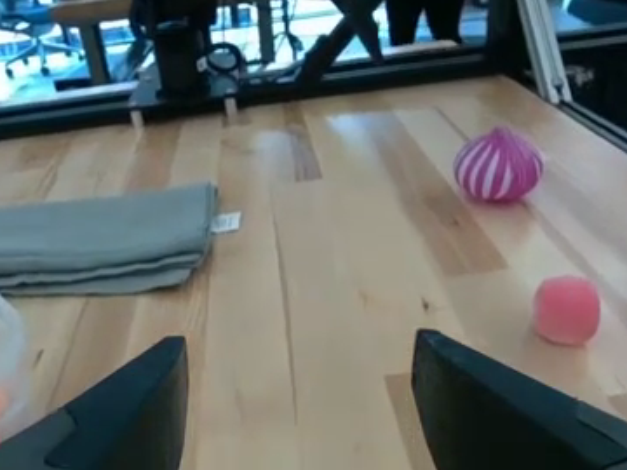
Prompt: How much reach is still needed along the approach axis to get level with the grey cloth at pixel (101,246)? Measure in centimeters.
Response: Approx. 27.2 centimeters.

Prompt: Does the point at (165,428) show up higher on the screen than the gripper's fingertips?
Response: No.

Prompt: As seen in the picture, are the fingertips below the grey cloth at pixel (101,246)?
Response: Yes.

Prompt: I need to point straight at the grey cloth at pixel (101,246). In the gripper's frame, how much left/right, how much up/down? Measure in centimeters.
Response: It's 10.9 centimeters to the left and 6.8 centimeters down in the gripper's frame.

